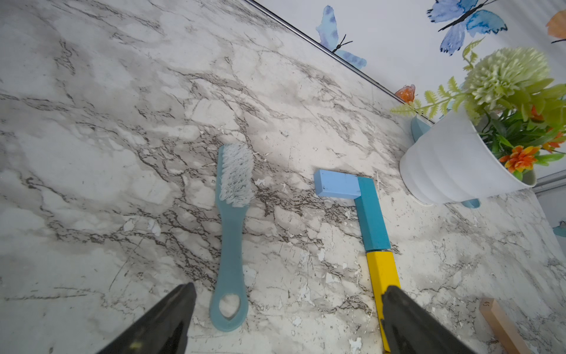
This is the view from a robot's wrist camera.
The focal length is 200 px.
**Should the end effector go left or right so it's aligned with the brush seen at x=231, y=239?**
Left.

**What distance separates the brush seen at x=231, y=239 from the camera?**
18.6 cm.

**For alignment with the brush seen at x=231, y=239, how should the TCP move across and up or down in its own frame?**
5.1 cm left; 4.2 cm down.

